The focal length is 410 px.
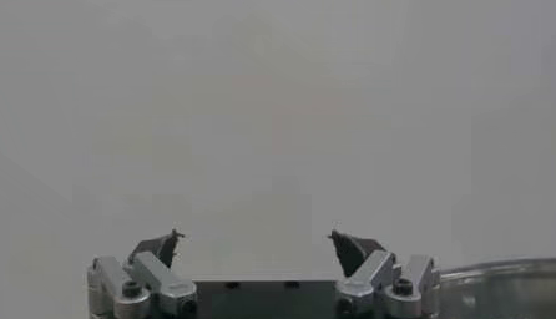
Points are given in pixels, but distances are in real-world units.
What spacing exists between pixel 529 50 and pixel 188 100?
421mm

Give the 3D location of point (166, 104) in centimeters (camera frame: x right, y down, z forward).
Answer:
(-12.9, -6.3, 45.8)

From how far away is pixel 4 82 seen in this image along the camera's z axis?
422mm

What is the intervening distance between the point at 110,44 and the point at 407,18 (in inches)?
13.75

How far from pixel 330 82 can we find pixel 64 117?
12.22 inches

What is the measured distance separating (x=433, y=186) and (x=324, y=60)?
20.4 centimetres

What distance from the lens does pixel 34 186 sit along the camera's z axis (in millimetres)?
438

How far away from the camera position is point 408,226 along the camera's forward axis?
0.522 metres

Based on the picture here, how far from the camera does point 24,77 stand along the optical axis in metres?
0.426

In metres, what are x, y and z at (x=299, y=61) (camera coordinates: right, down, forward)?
(0.024, -0.115, 0.483)

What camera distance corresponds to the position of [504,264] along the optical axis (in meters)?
0.450

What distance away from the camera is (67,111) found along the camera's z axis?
0.438m

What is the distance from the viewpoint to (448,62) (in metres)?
0.516

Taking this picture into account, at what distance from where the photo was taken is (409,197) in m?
0.520

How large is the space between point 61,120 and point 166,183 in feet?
0.454

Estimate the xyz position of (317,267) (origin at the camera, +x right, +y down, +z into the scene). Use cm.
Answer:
(4.5, 12.9, 50.3)

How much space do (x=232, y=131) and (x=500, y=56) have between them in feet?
1.122

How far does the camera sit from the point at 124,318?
14.1 centimetres
